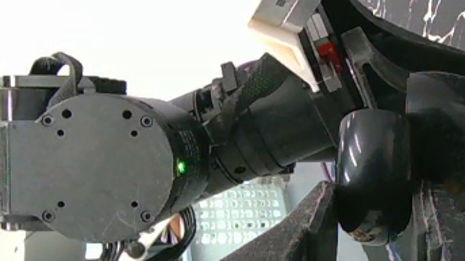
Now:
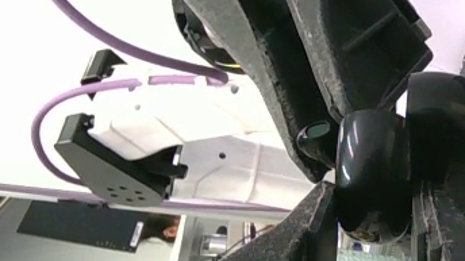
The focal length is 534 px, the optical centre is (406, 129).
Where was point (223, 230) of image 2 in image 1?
hidden
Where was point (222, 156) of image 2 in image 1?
hidden
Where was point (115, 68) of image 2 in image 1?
out of view
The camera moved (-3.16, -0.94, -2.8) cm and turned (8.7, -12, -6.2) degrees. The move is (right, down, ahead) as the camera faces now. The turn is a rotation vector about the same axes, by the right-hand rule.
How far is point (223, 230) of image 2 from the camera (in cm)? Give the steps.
In image 1: hidden, so can't triangulate
Depth by eye ≈ 109.2 cm
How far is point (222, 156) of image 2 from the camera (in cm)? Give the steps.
In image 1: hidden, so can't triangulate
Depth by eye ≈ 49.6 cm
